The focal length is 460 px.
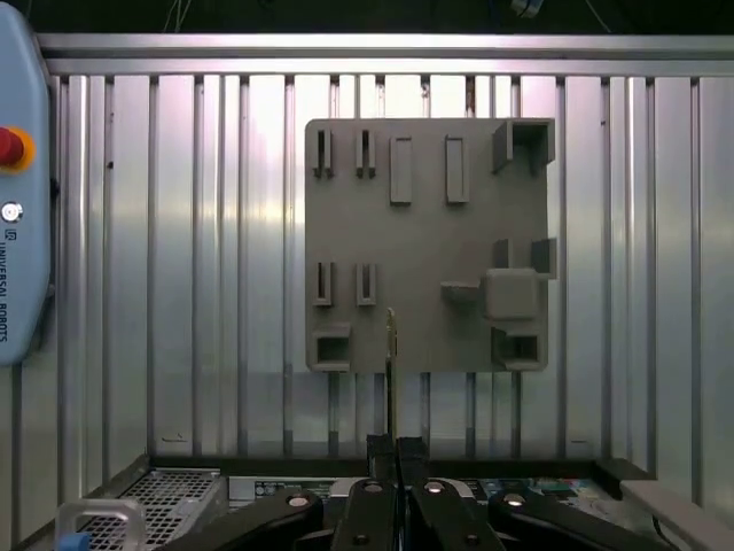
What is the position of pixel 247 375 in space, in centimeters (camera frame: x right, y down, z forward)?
(-10.2, 8.1, 39.5)

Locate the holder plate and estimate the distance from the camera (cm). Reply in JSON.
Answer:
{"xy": [430, 172], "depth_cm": 38.8}

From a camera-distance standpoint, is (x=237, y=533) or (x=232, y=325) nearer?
(x=237, y=533)

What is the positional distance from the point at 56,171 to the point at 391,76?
1.002 feet

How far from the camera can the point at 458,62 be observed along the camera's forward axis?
39.7cm

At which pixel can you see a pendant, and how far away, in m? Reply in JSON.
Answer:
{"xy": [17, 195], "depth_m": 0.362}

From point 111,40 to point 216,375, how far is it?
0.31m

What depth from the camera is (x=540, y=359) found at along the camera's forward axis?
0.35m

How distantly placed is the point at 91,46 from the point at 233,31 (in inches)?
38.27

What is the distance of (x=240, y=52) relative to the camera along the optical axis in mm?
400

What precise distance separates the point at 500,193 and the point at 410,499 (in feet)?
1.05

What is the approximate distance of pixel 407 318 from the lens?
38.8 cm

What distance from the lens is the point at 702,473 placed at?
1.276 feet

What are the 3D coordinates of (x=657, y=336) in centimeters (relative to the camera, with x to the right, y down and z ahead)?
(25.5, 4.8, 39.3)

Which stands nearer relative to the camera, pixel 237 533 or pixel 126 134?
pixel 237 533

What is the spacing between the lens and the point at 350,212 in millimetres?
388

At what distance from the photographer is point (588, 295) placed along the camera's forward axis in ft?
1.29

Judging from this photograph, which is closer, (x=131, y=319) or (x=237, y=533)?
(x=237, y=533)

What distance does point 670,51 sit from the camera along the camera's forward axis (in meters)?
0.40
